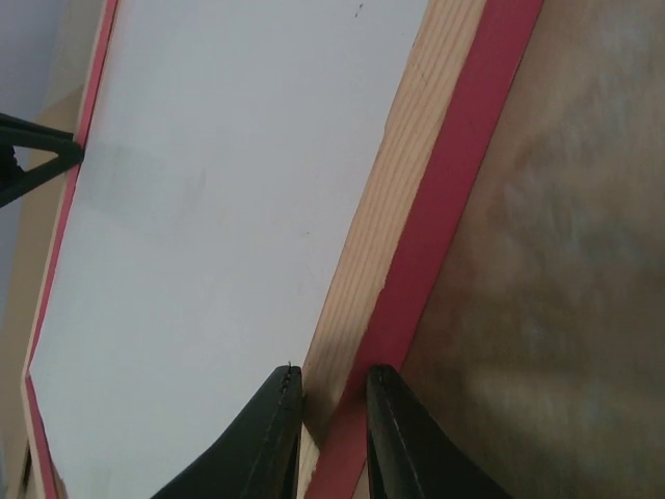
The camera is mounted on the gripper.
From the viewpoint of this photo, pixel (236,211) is 16.2 cm away.
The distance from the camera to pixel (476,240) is 9.3 cm.
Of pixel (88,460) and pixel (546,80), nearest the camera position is pixel (546,80).
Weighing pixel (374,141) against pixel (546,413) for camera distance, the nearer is pixel (546,413).
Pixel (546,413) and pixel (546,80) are 6.8 cm apart.
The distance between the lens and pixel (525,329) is 8.3 cm.
